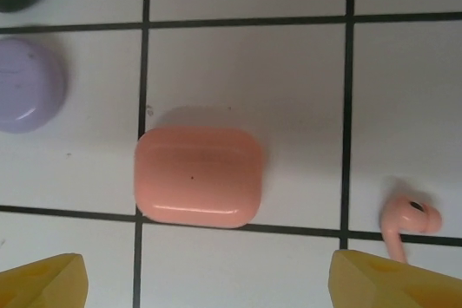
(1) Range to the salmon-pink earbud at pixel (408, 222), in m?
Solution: 0.142
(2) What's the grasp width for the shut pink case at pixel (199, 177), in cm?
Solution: 5.9
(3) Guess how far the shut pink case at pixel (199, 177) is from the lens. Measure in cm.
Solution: 15.0
